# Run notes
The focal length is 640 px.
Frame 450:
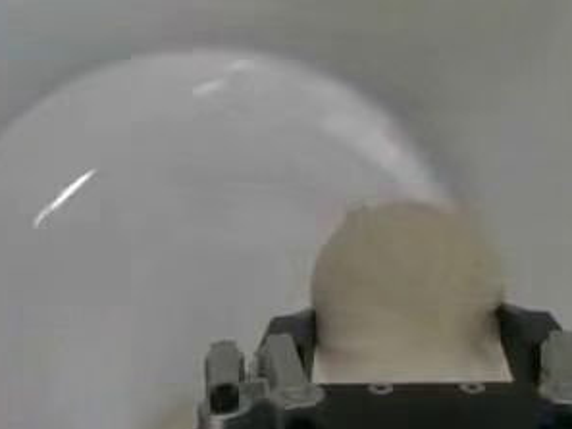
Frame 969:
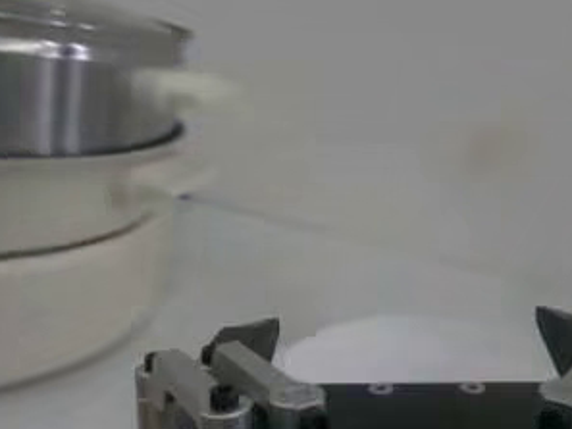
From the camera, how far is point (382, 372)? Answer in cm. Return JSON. {"estimate_cm": 47.2}
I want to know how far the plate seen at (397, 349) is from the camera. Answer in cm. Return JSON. {"estimate_cm": 49.5}
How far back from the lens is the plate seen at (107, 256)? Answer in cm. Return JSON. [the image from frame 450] {"estimate_cm": 40.8}
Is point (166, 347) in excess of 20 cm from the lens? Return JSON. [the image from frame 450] {"estimate": true}
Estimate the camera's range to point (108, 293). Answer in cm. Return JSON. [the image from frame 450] {"estimate_cm": 40.9}
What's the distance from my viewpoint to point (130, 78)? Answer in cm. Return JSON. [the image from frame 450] {"estimate_cm": 40.5}
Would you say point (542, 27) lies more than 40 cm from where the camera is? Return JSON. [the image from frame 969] {"estimate": true}
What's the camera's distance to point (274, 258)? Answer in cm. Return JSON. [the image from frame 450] {"estimate_cm": 42.6}
